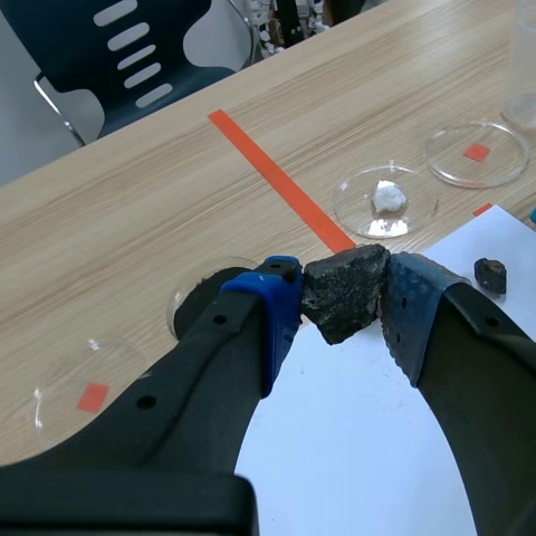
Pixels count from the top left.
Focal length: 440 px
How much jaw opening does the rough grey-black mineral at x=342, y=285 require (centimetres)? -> About 2.6 cm
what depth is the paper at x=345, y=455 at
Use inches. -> About 10.7 in
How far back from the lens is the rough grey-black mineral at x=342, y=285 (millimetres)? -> About 130 mm
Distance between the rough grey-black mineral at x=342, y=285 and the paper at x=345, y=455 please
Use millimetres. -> About 180 mm
